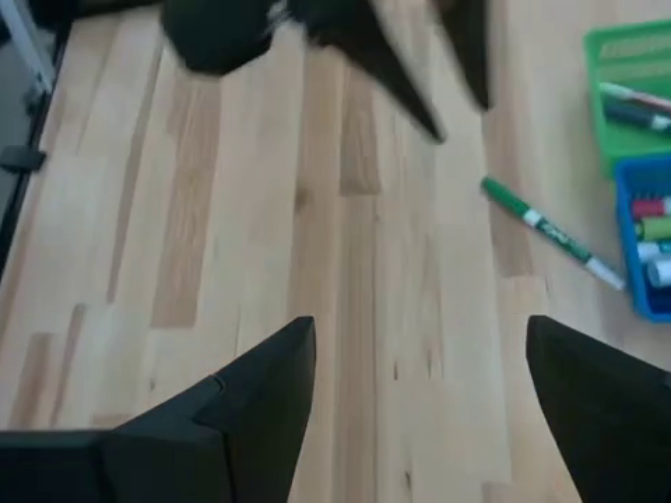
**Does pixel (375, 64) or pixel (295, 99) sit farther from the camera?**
pixel (295, 99)

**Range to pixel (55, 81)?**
about 0.584 meters

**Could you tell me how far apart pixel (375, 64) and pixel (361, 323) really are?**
about 0.227 meters

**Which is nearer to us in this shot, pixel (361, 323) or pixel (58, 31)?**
pixel (361, 323)

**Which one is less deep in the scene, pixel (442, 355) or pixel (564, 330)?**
pixel (564, 330)

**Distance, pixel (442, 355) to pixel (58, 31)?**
about 0.622 meters

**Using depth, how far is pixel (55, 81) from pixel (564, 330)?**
about 0.665 meters

